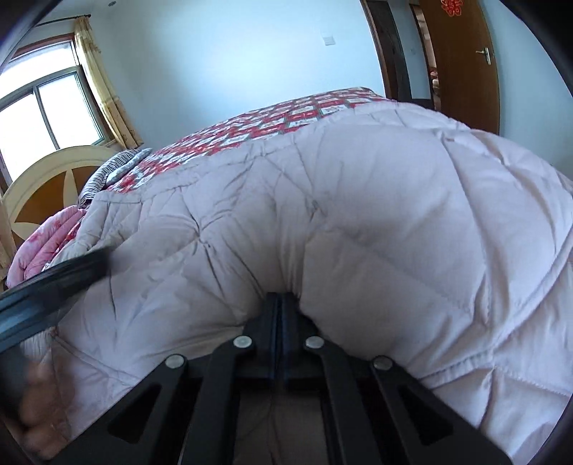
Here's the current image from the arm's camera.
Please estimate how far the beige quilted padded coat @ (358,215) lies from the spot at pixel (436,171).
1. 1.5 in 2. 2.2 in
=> 2
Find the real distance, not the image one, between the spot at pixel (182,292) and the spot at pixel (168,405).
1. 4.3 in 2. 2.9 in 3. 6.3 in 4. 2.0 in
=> 2
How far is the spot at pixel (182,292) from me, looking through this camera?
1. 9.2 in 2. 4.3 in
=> 2
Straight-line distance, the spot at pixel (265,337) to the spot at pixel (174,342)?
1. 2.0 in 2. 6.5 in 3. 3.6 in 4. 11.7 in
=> 1
